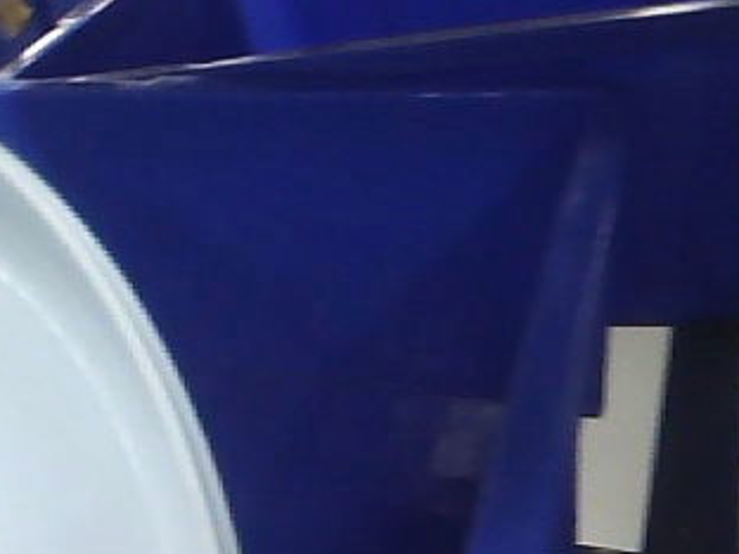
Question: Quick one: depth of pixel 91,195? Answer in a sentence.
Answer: Pixel 91,195 appears at a camera distance of 63.3 cm.

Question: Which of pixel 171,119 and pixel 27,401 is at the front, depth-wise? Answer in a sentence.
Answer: Out of pixel 171,119 and pixel 27,401, closest to the camera is pixel 27,401.

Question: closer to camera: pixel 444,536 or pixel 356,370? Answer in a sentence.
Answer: Between pixel 444,536 and pixel 356,370, the one more in the foreground is pixel 444,536.

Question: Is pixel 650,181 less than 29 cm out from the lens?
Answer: No.

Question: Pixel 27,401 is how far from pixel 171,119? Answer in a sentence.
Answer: The Euclidean distance from pixel 171,119 to pixel 27,401 measures 46.2 cm.

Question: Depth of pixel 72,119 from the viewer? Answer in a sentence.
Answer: Relative to the camera, pixel 72,119 sits at a depth of 61.3 cm.

